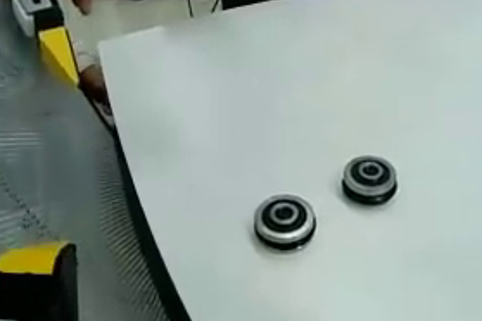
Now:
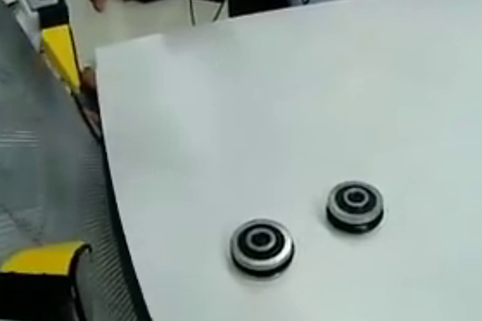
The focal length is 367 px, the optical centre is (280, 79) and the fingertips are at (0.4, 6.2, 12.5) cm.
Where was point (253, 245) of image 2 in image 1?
[276, 219]
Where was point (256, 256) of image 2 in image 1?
[280, 229]
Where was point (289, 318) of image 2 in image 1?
[315, 288]
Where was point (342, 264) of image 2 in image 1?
[360, 237]
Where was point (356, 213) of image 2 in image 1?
[371, 185]
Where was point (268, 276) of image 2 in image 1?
[291, 249]
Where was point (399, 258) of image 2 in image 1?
[414, 227]
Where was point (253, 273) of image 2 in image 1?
[277, 246]
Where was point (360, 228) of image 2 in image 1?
[375, 200]
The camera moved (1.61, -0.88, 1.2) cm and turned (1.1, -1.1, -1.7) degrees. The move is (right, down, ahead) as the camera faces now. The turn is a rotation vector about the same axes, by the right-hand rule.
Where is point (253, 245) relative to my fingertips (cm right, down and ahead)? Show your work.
Same point in image 1: (276, 219)
Lens distortion: significant, but it mostly cancels in the depth
Without the rotation = (276, 219) rotated by (-1.1, 1.1, 1.7) degrees = (279, 227)
Parallax in x = 279 − 253 = 26 px
Pixels from centre = 279 − 280 = -1 px
Depth = (focal length × move right − pixels from centre × move ahead) / parallax = (367 × 1.61 − (-1) × 1.2) / 26 = (590.87 − (-1.2)) / 26 = 592.07 / 26 = 22.8 cm
Right of the camera ≈ -1.8 cm
Down from the camera ≈ 11.2 cm
From the fingertips = (right, down, depth) − fingertips = (-1.8, 11.2, 22.8) − (0.4, 6.2, 12.5) = (-2.2, 5.0, 10.3) cm
Between the fingers? no
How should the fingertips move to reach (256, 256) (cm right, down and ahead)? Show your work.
Same point in image 1: (280, 229)
Lens distortion: too large to triangulate
Depth ≈ 21.7 cm
Right of the camera ≈ -1.5 cm
Down from the camera ≈ 11.4 cm
From the fingertips = (right, down, depth) − fingertips = (-1.5, 11.4, 21.7) − (0.4, 6.2, 12.5) = (-1.9, 5.2, 9.2) cm
Between the fingers? no
